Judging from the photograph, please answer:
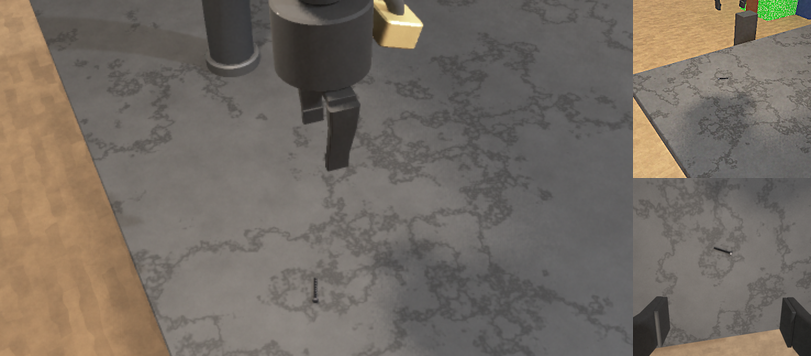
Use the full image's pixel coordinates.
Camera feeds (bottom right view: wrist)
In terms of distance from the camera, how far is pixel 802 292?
359 mm

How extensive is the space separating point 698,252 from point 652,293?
116mm

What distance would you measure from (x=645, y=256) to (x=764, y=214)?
0.210 meters

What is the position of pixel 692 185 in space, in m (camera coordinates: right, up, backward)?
(-0.045, 0.125, -0.300)

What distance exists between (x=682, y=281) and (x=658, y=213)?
4.75 inches

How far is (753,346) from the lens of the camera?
134.9 cm

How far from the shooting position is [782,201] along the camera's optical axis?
1.014 ft

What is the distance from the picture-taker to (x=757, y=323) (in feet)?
1.242

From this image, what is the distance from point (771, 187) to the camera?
302 mm

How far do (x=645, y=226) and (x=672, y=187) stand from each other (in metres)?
0.076

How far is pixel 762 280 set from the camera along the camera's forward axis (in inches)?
13.80

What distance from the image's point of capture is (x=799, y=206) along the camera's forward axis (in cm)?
31.1

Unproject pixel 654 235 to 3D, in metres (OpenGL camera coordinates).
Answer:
(-0.111, 0.053, -0.322)

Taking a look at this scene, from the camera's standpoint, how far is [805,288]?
1.171 ft
